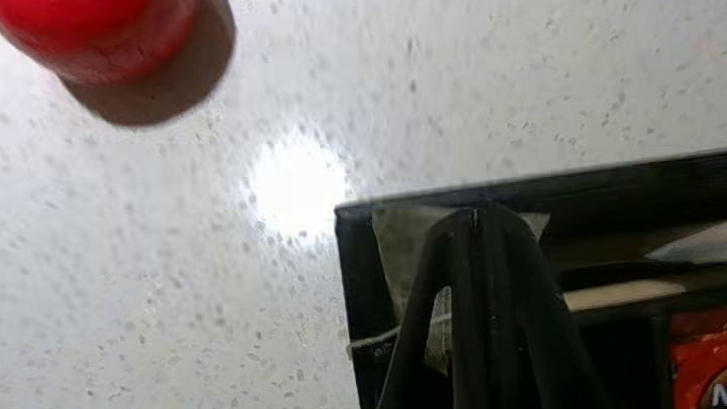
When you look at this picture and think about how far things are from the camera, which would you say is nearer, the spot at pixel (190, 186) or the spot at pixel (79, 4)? The spot at pixel (79, 4).
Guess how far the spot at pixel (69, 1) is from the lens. 8.7 in.
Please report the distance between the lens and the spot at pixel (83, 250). 10.6 in.
